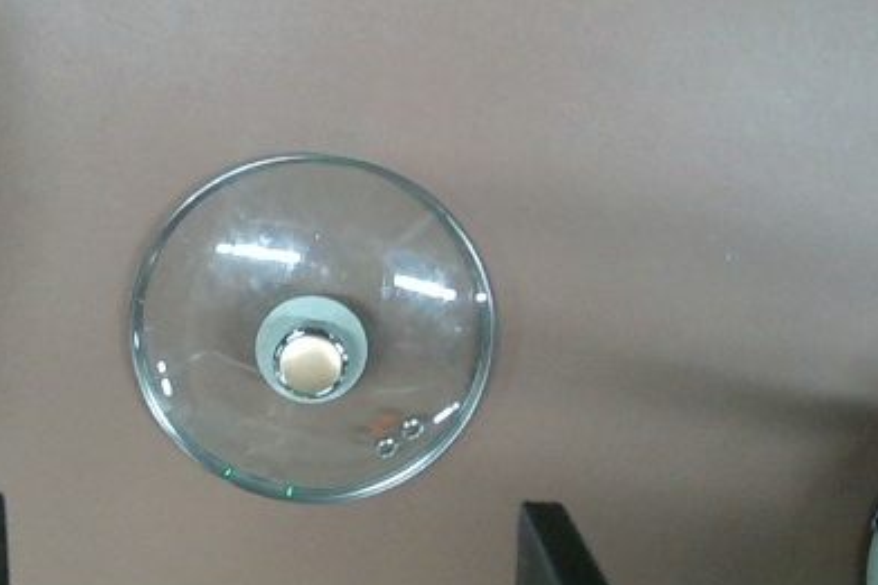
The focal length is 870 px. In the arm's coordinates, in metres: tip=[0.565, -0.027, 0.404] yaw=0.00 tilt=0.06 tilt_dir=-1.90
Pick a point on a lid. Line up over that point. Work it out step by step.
Lid: at (312, 330)
Spot straight below the gripper: (314, 227)
Error right in the picture ≈ -0.001 m
Error up in the picture ≈ -0.056 m
Picture right, in the arm's axes = (cos(yaw), sin(yaw)) = (cos(0.00), sin(0.00)) = (1.000, 0.000)
Picture up, in the arm's axes = (-sin(yaw), cos(yaw)) = (0.000, 1.000)
Move = error right × picture right + error up × picture up = -0.001 × (1.000, 0.000) + (-0.056) × (0.000, 1.000) = (-0.001, -0.056) m
Target = tip + move = (0.565, -0.027) + (-0.001, -0.056) = (0.564, -0.083) m
Length of the move = √((-0.001)² + (-0.056)²) = 0.056 m
Lined up before the move (within 0.02 m)? 0.056 ≥ 0.02, so no
